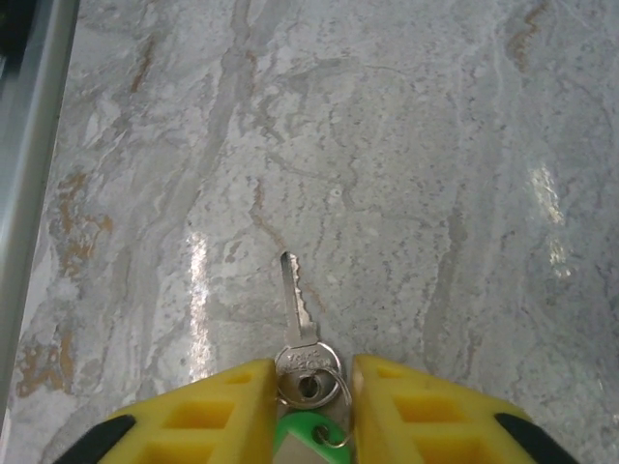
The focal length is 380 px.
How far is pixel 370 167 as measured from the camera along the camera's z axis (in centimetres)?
11.8

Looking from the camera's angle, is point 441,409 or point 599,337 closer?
point 441,409

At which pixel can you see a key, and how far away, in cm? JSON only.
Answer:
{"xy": [295, 300], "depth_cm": 10.6}

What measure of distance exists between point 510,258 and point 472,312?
1.9 cm

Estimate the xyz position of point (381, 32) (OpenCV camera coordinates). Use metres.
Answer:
(0.026, -0.074, 0.138)

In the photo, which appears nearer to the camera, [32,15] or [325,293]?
[325,293]

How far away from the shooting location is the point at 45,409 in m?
0.10

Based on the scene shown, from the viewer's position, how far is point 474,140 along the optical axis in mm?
118

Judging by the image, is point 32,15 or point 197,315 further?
point 32,15

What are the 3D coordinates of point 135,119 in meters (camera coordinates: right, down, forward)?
(-0.063, -0.041, 0.135)

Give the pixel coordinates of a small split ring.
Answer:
(335, 387)

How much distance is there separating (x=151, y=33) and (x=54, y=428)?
142mm

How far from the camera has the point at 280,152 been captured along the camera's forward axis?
12.4cm

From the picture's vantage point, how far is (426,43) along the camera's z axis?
5.28 inches

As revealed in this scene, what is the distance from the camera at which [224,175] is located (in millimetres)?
122

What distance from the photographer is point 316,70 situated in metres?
0.14

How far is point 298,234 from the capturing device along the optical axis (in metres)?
0.11

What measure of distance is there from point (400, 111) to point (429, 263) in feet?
0.17

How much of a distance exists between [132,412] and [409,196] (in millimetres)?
88
